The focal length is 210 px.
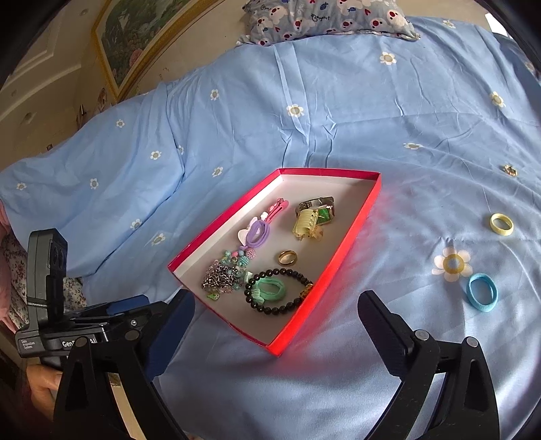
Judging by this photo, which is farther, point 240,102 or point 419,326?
point 240,102

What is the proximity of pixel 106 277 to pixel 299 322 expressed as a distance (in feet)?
1.87

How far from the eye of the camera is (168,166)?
75.3 centimetres

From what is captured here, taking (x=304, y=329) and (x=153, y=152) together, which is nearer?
(x=304, y=329)

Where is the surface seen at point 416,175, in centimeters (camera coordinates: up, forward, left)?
(8.6, 25.7, -21.6)

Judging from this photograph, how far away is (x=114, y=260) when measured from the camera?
0.50 meters

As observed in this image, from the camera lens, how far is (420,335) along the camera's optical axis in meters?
0.06

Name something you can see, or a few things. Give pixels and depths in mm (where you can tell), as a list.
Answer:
- purple hair clip (256, 233): 300 mm
- silver chain (220, 276)
- blue bedsheet (338, 118): 469 mm
- yellow hair tie (501, 224)
- red box (351, 233): 214 mm
- gold ring (287, 258)

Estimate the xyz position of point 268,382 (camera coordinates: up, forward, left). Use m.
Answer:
(-0.115, 0.129, 0.005)

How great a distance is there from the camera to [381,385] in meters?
0.10

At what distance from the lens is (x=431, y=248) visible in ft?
0.57

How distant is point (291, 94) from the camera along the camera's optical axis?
1.627 ft

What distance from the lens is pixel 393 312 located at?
14.0 cm

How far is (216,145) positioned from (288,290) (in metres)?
0.64

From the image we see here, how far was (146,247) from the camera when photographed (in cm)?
47.2

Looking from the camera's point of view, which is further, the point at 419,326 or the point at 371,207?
the point at 371,207

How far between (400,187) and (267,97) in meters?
0.46

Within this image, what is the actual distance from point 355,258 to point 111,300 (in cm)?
49.6
